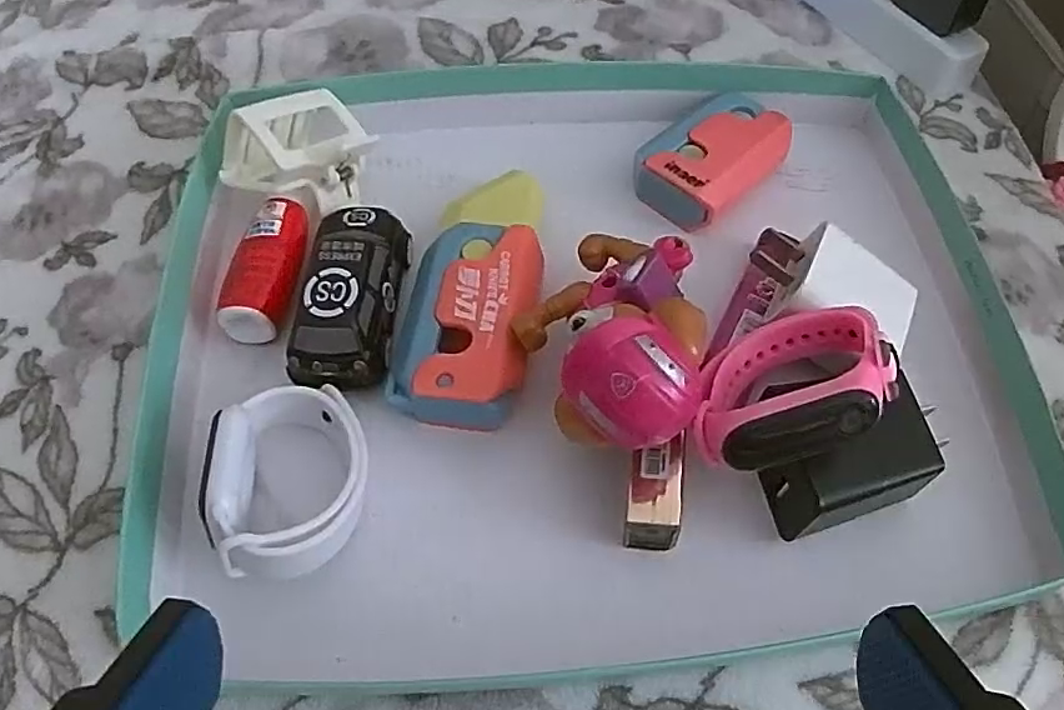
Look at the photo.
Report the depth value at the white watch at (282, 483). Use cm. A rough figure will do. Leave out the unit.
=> 23
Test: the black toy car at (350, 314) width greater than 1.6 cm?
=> Yes
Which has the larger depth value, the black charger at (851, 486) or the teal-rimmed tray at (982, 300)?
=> teal-rimmed tray
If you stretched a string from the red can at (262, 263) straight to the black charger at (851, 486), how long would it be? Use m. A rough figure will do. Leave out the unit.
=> 0.20
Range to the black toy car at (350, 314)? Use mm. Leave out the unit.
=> 232
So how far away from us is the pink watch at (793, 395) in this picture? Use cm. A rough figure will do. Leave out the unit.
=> 20
